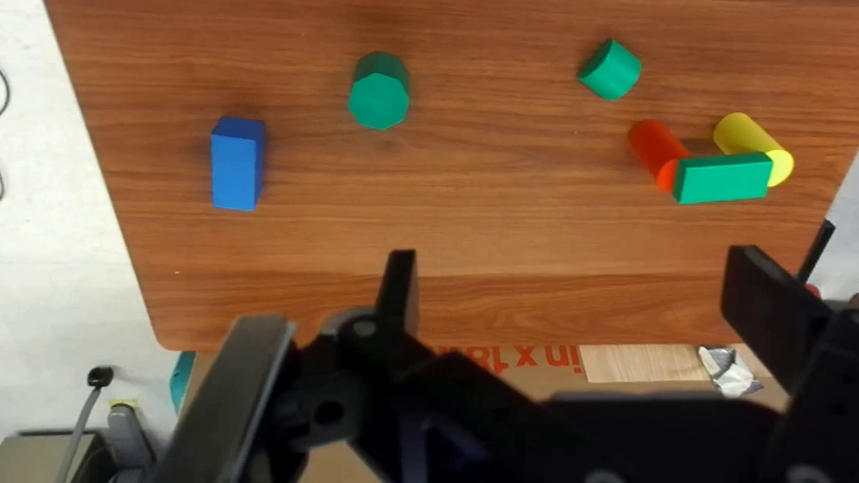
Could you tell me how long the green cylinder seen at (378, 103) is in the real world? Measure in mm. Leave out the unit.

52

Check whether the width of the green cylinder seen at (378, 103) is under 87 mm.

Yes

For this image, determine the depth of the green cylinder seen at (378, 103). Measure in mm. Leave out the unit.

366

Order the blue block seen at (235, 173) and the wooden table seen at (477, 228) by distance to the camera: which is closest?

blue block

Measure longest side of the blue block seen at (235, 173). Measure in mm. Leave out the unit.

65

